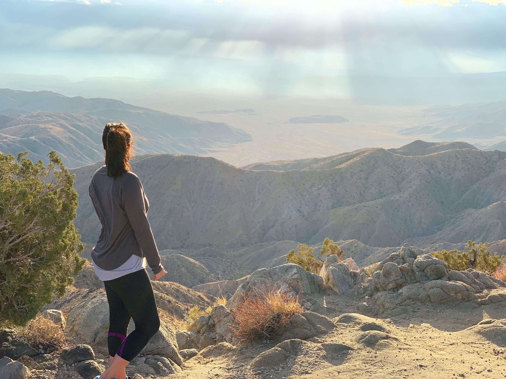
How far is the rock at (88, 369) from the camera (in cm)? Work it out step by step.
Endpoints: (74, 369), (105, 369)
True size ≈ 36.6 cm
Size in pixels = 105 − 74 = 31 px
Focal length ≈ 400 px
Distance = focal length × true size / size in pixels = 400 × 36.6 / 31 = 472.3 cm
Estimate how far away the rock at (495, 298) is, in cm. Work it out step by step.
Endpoints: (487, 298), (505, 297)
True size ≈ 35.8 cm
Size in pixels = √((505 − 487)² + (298 − 297)²) = 18 px
Distance = focal length × true size / size in pixels = 400 × 35.8 / 18 = 795.6 cm
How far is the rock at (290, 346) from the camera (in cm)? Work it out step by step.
Endpoints: (275, 346), (300, 346)
True size ≈ 33.7 cm
Size in pixels = 300 − 275 = 25 px
Distance = focal length × true size / size in pixels = 400 × 33.7 / 25 = 539.2 cm
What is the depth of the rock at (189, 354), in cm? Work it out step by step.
Endpoints: (179, 354), (198, 352)
True size ≈ 31.9 cm
Size in pixels = √((198 − 179)² + (354 − 352)²) = 19 px
Distance = focal length × true size / size in pixels = 400 × 31.9 / 19 = 671.6 cm
